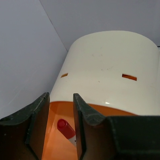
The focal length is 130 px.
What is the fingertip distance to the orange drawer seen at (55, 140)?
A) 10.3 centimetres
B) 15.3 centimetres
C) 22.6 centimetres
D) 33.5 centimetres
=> B
